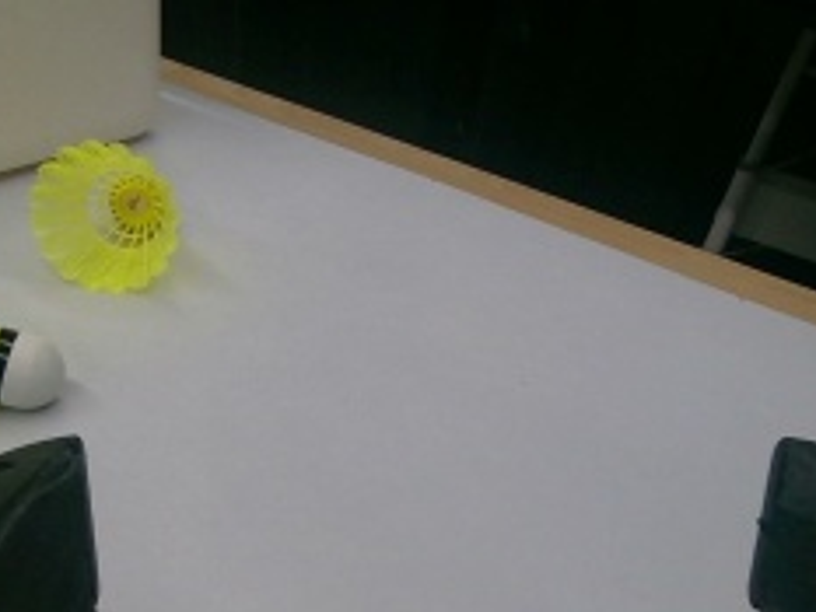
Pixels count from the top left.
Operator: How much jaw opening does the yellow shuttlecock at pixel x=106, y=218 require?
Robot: The yellow shuttlecock at pixel x=106, y=218: about 0.060m.
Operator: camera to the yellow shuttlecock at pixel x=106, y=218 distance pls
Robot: Looks like 0.322m.
